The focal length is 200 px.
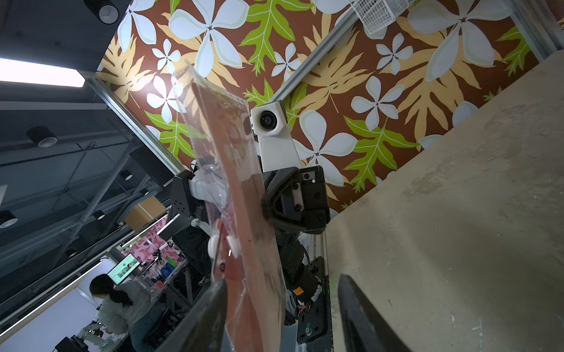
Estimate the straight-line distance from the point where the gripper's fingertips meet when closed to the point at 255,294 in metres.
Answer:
0.03

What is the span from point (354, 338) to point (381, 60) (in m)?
0.68

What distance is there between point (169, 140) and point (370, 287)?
0.78m

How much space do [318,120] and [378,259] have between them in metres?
0.42

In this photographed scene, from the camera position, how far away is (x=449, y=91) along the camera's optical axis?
575 mm

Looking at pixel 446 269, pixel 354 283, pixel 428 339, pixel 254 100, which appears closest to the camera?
pixel 354 283

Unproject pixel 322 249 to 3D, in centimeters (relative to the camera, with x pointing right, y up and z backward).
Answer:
(12.7, -20.8, -59.8)

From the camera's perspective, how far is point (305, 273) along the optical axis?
1.474ft

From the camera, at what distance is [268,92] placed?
646 mm

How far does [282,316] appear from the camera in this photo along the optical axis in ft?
0.50

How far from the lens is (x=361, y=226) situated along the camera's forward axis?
0.54 metres

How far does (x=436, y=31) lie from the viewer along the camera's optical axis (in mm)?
539

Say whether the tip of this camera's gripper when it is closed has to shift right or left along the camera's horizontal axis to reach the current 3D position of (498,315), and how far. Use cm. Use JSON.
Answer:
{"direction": "right", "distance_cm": 24.6}

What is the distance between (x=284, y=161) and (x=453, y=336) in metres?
0.28

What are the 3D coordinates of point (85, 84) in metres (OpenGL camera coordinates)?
(-0.724, 0.315, -0.734)

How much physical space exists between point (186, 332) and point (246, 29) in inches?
28.14

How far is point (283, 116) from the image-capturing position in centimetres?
22.4

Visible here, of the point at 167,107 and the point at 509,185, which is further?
the point at 167,107

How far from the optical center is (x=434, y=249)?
0.34 meters

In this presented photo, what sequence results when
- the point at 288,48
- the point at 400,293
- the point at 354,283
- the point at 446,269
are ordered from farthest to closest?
1. the point at 288,48
2. the point at 400,293
3. the point at 446,269
4. the point at 354,283

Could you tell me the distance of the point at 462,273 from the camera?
279 mm

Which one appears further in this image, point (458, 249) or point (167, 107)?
point (167, 107)

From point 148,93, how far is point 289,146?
2.390ft

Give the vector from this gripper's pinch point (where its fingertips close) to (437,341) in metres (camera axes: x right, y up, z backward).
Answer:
(0.196, -0.144, -0.152)

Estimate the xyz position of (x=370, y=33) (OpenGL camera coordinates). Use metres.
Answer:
(0.242, 0.357, -0.532)

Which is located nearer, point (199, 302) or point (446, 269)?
point (199, 302)

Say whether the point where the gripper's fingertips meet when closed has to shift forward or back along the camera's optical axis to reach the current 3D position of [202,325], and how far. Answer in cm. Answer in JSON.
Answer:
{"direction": "back", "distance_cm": 2.7}
